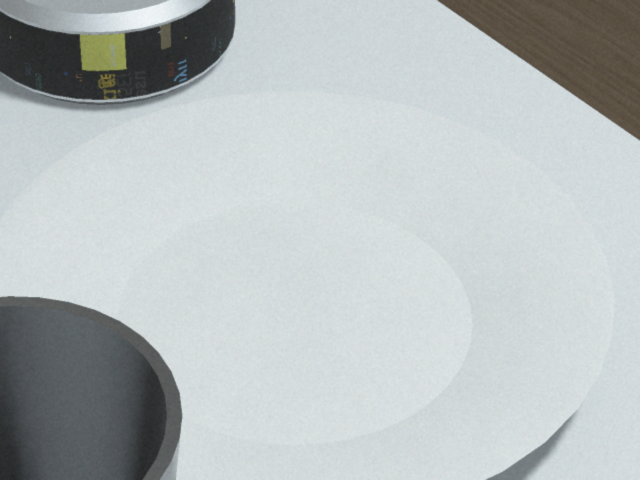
A string stretched from point (363, 278) to point (117, 462) would measure 163 mm.
Looking through the camera, point (17, 277) is about 568 mm away.
Point (89, 304) lies at a distance from point (305, 294) of about 61 mm.
The distance from the camera to point (89, 304) is 571 mm.
Point (406, 436) and point (17, 277) sit about 119 mm from each other.
